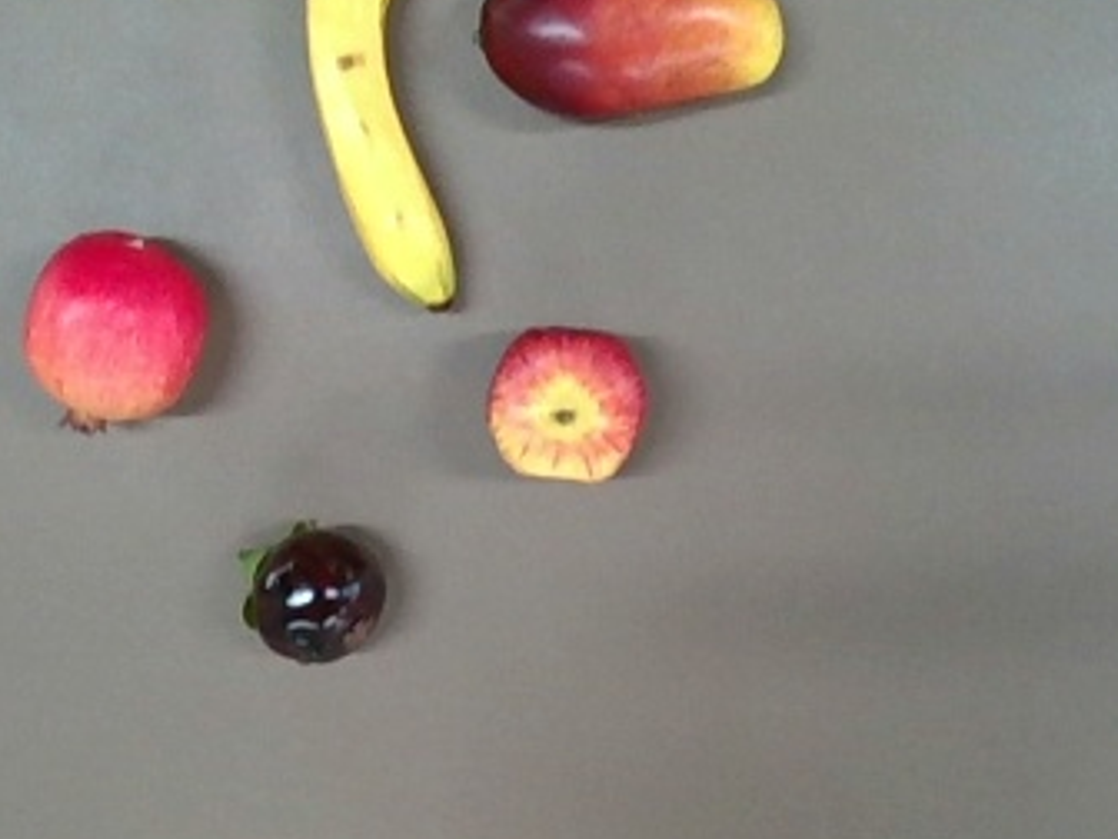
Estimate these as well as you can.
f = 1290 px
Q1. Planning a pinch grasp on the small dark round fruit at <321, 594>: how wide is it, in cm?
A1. Probably around 5.9 cm.

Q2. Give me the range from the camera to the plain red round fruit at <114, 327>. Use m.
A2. 0.527 m, roughly.

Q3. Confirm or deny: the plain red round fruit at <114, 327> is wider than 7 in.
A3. No

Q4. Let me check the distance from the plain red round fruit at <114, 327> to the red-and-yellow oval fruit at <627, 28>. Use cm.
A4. It comes to 23.8 cm.

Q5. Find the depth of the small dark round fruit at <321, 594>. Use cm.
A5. Maybe 56.7 cm.

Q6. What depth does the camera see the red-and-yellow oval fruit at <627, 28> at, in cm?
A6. 50.6 cm or so.

